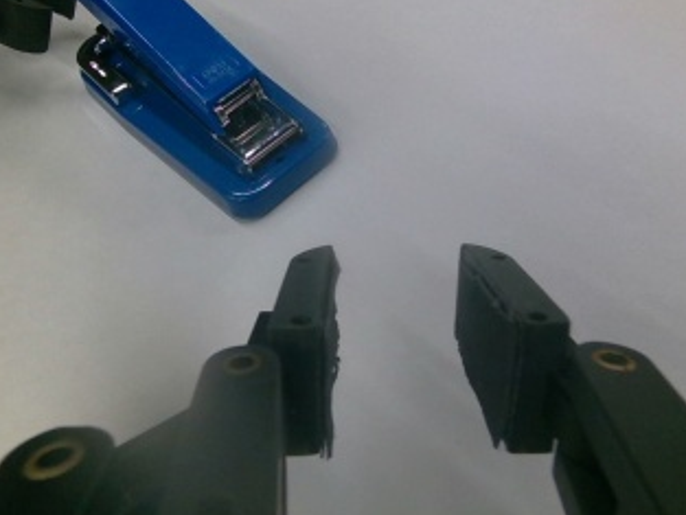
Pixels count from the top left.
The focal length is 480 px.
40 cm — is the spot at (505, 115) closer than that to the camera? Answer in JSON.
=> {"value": true}
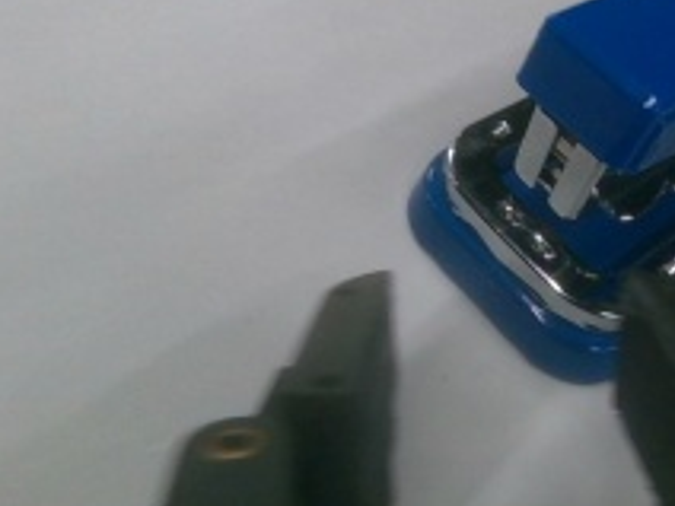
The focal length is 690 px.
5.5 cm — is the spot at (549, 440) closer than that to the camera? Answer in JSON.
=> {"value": false}
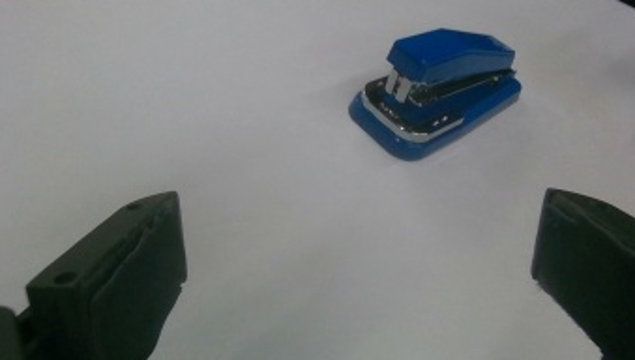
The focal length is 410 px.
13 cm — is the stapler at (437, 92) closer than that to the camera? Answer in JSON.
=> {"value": false}
